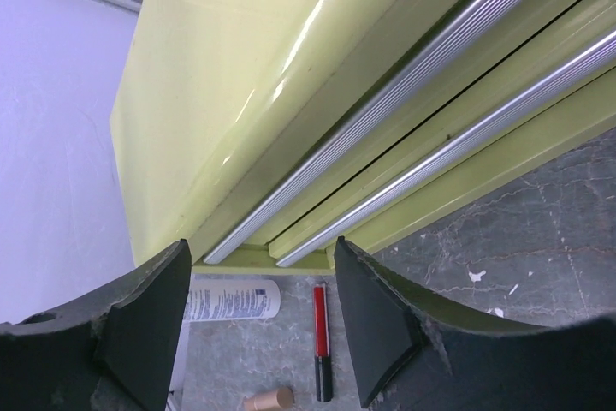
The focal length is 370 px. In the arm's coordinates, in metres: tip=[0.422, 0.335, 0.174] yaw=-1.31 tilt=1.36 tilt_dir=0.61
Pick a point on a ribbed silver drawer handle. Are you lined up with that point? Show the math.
Ribbed silver drawer handle: pixel (296, 181)
Where the gripper would land if lowered vertically: (483, 270)
Error right in the picture ≈ -0.006 m
Error up in the picture ≈ 0.035 m
Picture right, in the arm's axes = (cos(yaw), sin(yaw)) = (cos(-1.31), sin(-1.31)) = (0.258, -0.966)
Picture up, in the arm's axes = (-sin(yaw), cos(yaw)) = (0.966, 0.258)
Move = error right × picture right + error up × picture up = -0.006 × (0.258, -0.966) + 0.035 × (0.966, 0.258) = (0.032, 0.015) m
Target = tip + move = (0.422, 0.335) + (0.032, 0.015) = (0.454, 0.350) m
Length of the move = √(0.032² + 0.015²) = 0.035 m
Lined up (within 0.02 m)? 0.035 ≥ 0.02, so no
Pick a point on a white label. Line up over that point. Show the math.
White label: pixel (221, 299)
Where the gripper would land if lowered vertically: (483, 270)
Error right in the picture ≈ -0.234 m
Error up in the picture ≈ -0.012 m
Picture right, in the arm's axes = (cos(yaw), sin(yaw)) = (cos(-1.31), sin(-1.31)) = (0.258, -0.966)
Picture up, in the arm's axes = (-sin(yaw), cos(yaw)) = (0.966, 0.258)
Move = error right × picture right + error up × picture up = -0.234 × (0.258, -0.966) + (-0.012) × (0.966, 0.258) = (-0.072, 0.223) m
Target = tip + move = (0.422, 0.335) + (-0.072, 0.223) = (0.350, 0.558) m
Length of the move = √((-0.072)² + 0.223²) = 0.234 m
Lined up to begin with (within 0.02 m)? 0.234 ≥ 0.02, so no
